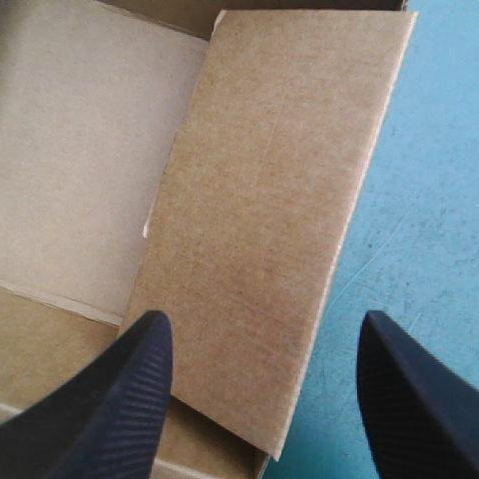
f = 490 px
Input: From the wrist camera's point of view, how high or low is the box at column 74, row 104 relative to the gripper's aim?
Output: Around 0.031 m up, I think.
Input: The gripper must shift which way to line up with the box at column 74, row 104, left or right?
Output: Left, as far as I can tell.
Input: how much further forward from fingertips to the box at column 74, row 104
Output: 0.198 m along the approach axis.
